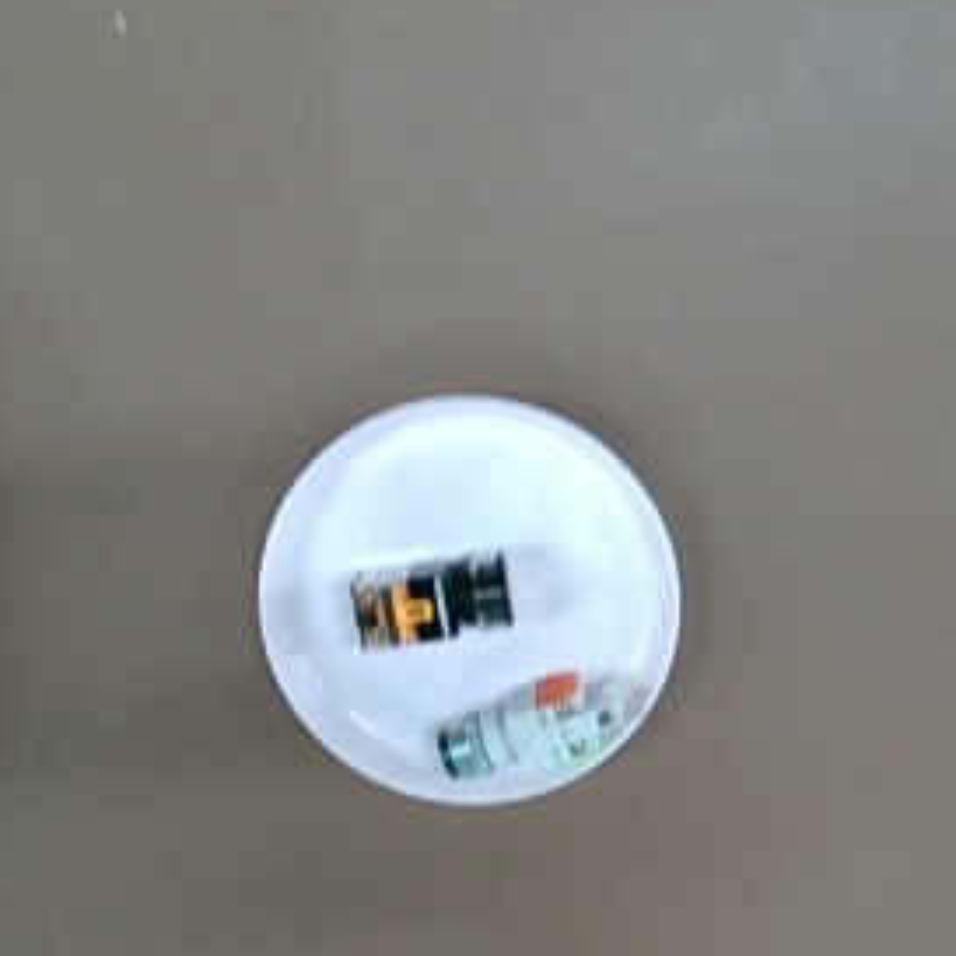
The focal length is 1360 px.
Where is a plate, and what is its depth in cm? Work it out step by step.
Pixel: (446, 485)
Endpoints: (257, 600), (677, 600)
Span in pixels = 677 - 257 = 420 px
Physical span ~ 18.4 cm
Distance from the camera = focal length * physical span / span in pixels = 1360 * 18.4 / 420 = 59.6 cm
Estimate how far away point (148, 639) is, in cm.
61.3
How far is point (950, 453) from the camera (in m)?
0.60
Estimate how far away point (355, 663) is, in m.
0.61
